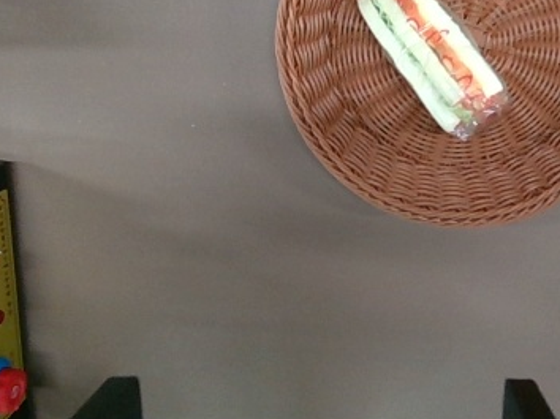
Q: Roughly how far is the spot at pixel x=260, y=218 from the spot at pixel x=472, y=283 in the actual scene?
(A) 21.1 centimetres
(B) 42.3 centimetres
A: A
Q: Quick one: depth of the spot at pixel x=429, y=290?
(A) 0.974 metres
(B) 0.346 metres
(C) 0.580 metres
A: C
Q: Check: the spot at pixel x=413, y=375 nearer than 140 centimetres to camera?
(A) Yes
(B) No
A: A
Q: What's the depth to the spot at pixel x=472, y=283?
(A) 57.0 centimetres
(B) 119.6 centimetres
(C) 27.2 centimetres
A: A
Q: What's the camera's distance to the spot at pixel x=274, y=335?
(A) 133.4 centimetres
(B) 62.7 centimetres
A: B
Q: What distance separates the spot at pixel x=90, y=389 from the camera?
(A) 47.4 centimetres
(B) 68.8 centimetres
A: B
